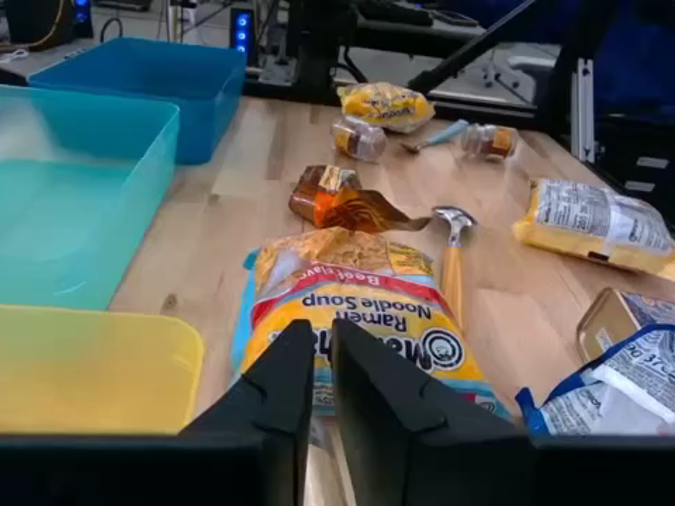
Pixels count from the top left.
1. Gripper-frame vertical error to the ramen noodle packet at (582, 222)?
down: 4.5 cm
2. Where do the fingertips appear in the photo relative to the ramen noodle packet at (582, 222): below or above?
below
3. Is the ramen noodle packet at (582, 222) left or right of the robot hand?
right
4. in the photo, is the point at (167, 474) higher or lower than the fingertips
lower
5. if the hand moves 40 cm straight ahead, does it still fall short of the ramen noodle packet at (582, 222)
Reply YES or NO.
NO
